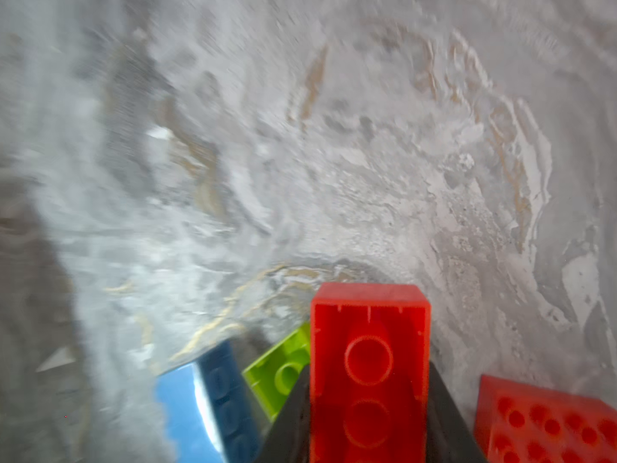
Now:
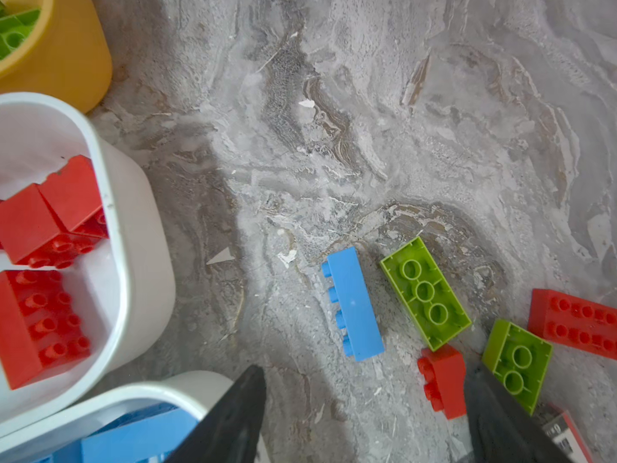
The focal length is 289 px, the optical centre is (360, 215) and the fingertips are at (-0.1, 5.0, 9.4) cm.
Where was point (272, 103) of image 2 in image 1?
[112, 138]
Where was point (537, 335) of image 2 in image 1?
[481, 447]
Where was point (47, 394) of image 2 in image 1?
out of view
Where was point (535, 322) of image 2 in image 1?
[481, 426]
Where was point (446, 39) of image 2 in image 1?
[352, 14]
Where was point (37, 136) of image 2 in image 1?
out of view
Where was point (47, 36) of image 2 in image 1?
out of view
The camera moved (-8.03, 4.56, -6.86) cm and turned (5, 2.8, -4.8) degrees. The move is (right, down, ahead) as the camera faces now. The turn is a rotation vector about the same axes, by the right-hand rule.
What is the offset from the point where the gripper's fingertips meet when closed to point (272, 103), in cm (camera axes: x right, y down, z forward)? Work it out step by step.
Match in image 1: (112, 138)
Lens distortion: small
Without the rotation = (112, 138) rotated by (-5, -2.8, 4.8) degrees = (99, 140)
Shift in x = 99 − 272 = -173 px
Pixels from centre = 99 − 360 = -261 px
Depth = (focal length × move right − pixels from centre × move ahead) ÷ shift = (289 × (-8.03) − (-261) × (-6.86)) ÷ (-173) = (-2320.67 − 1790.46) ÷ (-173) = -4111.13 ÷ (-173) = 23.8 cm
Right of the camera ≈ -7.3 cm
Down from the camera ≈ -8.6 cm
From the fingertips = (right, down, depth) − fingertips = (-7.3, -8.6, 23.8) − (-0.1, 5.0, 9.4) = (-7.2, -13.6, 14.4) cm
If I closed now, would that point be between the fingertips? no
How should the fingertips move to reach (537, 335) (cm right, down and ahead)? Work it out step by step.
Match in image 1: (481, 447)
Lens distortion: small
Without the rotation = (481, 447) rotated by (-5, -2.8, 4.8) degrees = (452, 496)
Shift in y = 496 − 335 = 161 px
Pixels from centre = 496 − 215 = 281 px
Depth = (focal length × move down − pixels from centre × move ahead) ÷ shift = (289 × 4.56 − 281 × (-6.86)) ÷ 161 = (1317.84 − (-1927.66)) ÷ 161 = 3245.5 ÷ 161 = 20.2 cm
Right of the camera ≈ 12.5 cm
Down from the camera ≈ 7.9 cm
From the fingertips = (right, down, depth) − fingertips = (12.5, 7.9, 20.2) − (-0.1, 5.0, 9.4) = (12.6, 2.9, 10.8) cm
If I closed now, would that point be between the fingertips? no
